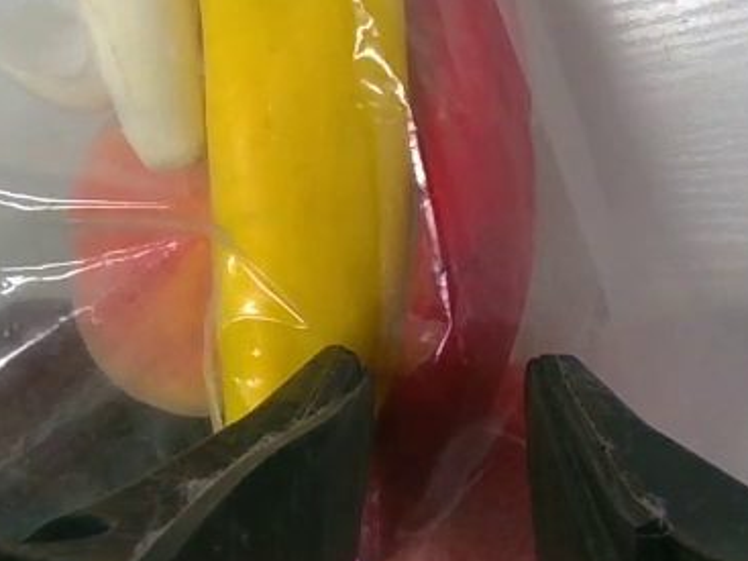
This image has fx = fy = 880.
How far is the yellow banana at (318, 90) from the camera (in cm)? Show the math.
Real size ≈ 3.2 cm
Edge pixels: (204, 96), (403, 86)
Size in pixels = √((403 − 204)² + (96 − 86)²) = 199 px
Distance from the camera = focal length × real size ÷ size in pixels = 880 × 3.2 ÷ 199 = 14.2 cm
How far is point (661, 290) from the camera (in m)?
0.199
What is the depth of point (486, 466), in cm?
15.2
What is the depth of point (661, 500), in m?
0.082
